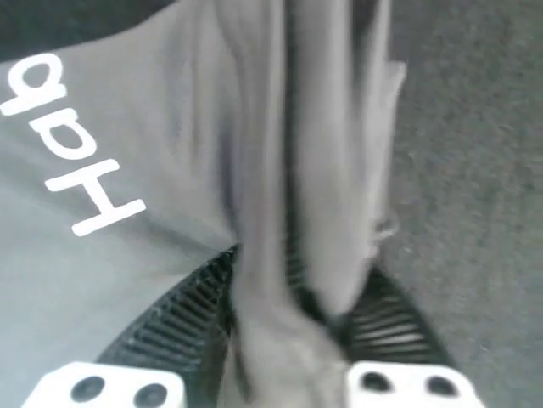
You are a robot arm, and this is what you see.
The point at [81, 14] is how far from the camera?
0.101 m

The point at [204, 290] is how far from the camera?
0.107 m

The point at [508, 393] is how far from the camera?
0.147 m

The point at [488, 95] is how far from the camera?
0.103 m

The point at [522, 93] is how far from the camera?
0.102 m

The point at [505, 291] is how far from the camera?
0.128 m

